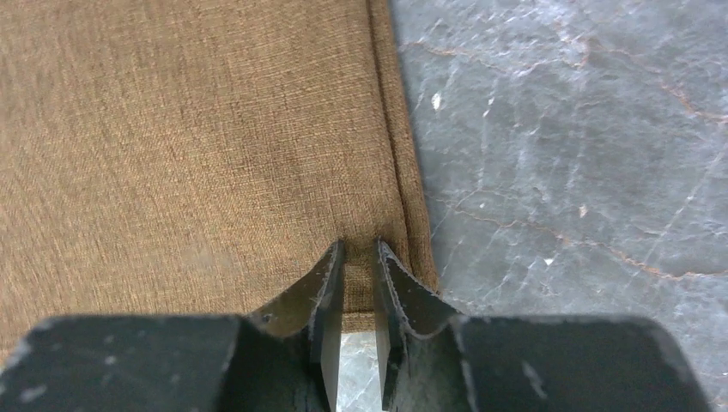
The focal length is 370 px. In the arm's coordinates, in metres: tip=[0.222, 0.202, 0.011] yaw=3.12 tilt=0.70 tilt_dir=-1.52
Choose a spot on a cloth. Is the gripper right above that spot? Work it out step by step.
Cloth: pixel (208, 149)
Going straight down, the gripper lands at: (358, 246)
Offset right in the image ≈ -0.060 m
Offset up in the image ≈ 0.040 m
Image right, in the arm's axes = (cos(yaw), sin(yaw)) = (cos(3.12), sin(3.12)) = (-1.000, 0.022)
Image up, in the arm's axes = (-sin(yaw), cos(yaw)) = (-0.022, -1.000)
Move = offset right · image right + offset up · image up = -0.060 · (-1.000, 0.022) + 0.040 · (-0.022, -1.000) = (0.059, -0.041) m
Target = tip + move = (0.222, 0.202) + (0.059, -0.041) = (0.281, 0.161) m
Distance to move = √(0.059² + (-0.041)²) = 0.072 m
Lined up (within 0.02 m)? 0.072 ≥ 0.02, so no
